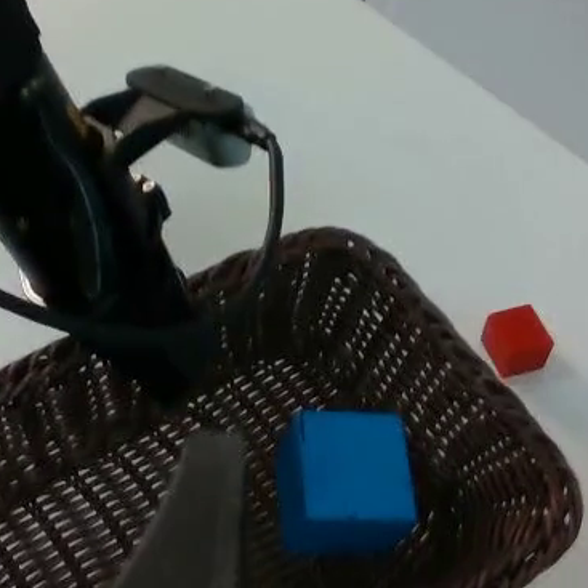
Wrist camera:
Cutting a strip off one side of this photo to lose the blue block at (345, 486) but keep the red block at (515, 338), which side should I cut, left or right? Left
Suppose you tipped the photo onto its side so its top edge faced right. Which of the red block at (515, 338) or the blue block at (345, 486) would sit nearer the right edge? The red block
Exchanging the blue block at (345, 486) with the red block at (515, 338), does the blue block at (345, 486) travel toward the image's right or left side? Right
